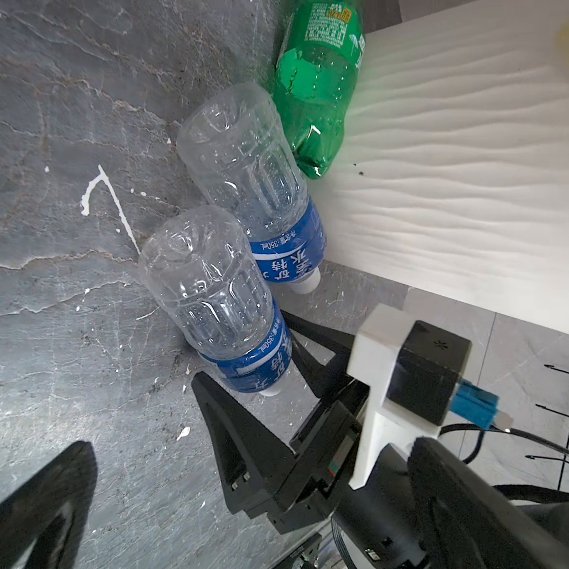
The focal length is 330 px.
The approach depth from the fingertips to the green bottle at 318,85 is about 19 cm.
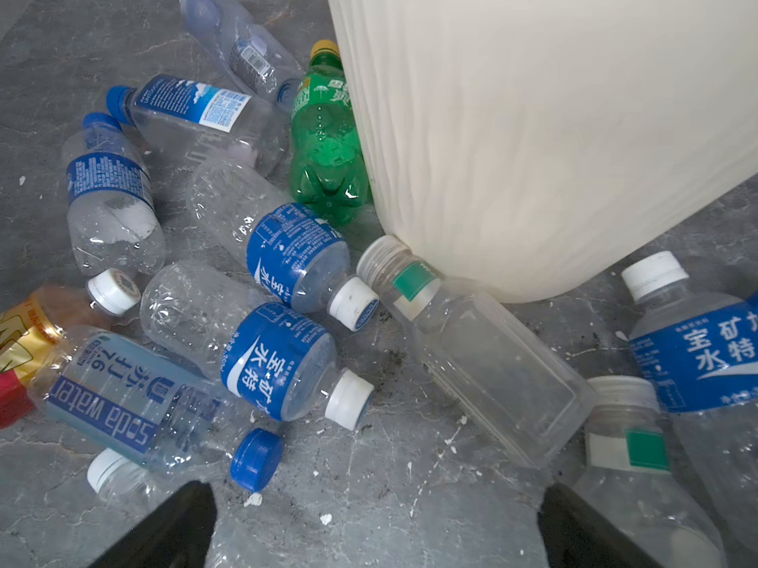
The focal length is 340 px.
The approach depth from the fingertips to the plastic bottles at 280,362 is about 10 cm.
